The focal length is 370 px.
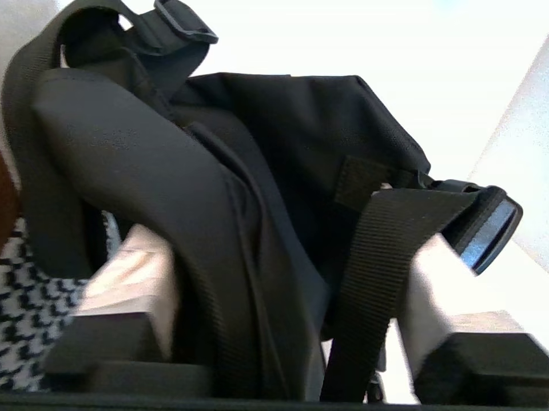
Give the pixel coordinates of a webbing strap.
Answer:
[381, 250]

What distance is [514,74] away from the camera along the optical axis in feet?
1.870

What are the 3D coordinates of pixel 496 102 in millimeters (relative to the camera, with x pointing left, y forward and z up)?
(-340, 594, 159)

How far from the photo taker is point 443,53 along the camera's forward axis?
0.539 m

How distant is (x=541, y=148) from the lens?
58.4cm

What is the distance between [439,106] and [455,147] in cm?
8.0

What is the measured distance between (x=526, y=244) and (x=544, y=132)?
175 millimetres

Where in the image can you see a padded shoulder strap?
(141, 170)

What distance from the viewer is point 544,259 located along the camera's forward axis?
0.588 metres

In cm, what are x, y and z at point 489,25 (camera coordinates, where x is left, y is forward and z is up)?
(-28.6, 51.8, 24.1)

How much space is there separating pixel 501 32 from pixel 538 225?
0.296m

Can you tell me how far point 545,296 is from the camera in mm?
528

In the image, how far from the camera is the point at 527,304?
0.512 metres

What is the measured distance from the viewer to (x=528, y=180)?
2.000 feet

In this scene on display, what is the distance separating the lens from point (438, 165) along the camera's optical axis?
644 mm
